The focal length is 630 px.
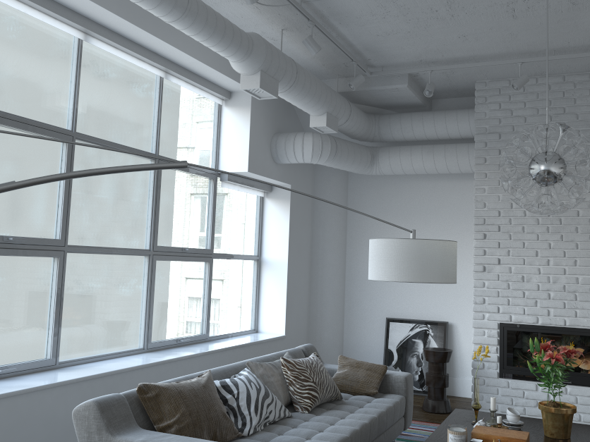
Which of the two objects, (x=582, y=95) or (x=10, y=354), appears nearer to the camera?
(x=582, y=95)

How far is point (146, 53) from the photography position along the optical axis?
4.79 metres

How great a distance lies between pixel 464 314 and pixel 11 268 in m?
16.5

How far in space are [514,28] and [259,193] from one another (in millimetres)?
3028

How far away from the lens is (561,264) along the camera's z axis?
18.8 feet

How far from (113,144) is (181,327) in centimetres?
3422

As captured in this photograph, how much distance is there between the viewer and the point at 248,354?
5814 mm

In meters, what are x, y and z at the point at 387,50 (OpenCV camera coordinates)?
(0.81, -1.50, 5.43)

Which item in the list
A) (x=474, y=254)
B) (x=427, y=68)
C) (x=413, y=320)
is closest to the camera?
(x=427, y=68)

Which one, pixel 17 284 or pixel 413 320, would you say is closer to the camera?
pixel 413 320

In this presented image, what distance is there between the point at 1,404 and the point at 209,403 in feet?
3.69

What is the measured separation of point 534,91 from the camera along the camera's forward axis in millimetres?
5940

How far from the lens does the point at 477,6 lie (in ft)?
14.5

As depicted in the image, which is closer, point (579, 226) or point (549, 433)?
point (549, 433)

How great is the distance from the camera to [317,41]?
5283 mm

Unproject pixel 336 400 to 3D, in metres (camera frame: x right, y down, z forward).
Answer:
(0.29, 1.23, 4.34)

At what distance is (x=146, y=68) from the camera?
16.1 feet

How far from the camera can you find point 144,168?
2362 mm

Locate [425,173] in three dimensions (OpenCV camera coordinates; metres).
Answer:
(1.38, -0.51, 6.56)

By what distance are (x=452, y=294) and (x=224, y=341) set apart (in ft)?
8.25

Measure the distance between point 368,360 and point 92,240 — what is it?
1650cm

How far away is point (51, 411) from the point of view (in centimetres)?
371

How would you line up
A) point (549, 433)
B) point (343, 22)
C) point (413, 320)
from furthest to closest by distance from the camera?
point (413, 320) → point (343, 22) → point (549, 433)
